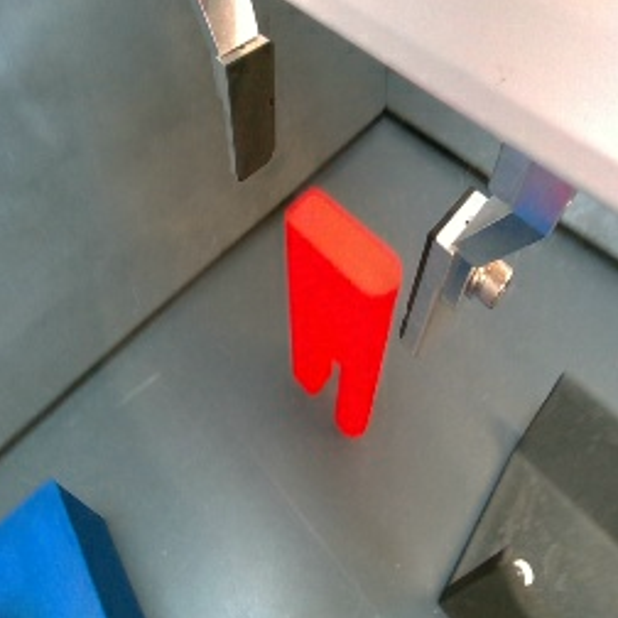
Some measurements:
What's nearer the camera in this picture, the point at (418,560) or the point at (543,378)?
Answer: point at (418,560)
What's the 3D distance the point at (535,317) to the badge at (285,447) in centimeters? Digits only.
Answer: no badge visible
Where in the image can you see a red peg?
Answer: (337,312)
